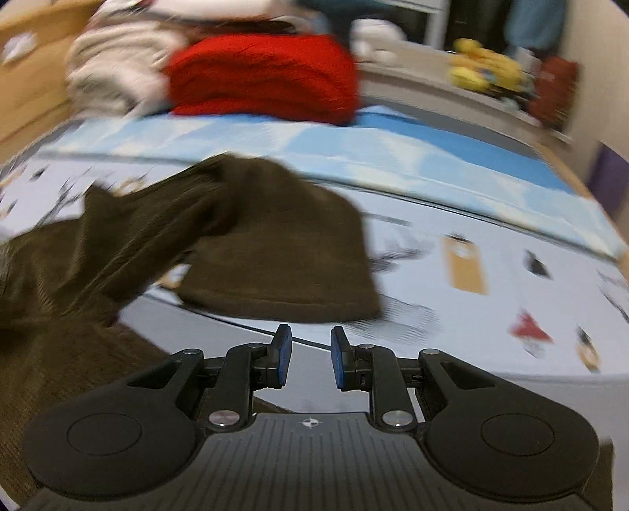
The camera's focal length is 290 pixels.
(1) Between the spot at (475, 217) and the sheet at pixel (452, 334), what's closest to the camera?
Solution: the sheet at pixel (452, 334)
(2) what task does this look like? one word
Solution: Folding
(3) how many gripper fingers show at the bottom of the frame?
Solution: Two fingers
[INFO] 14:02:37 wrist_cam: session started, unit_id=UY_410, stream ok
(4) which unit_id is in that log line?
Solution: UY_410
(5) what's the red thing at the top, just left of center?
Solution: It's a thick folded red textile, like a blanket or knit.
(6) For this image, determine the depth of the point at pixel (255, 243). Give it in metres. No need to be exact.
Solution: 0.39 m
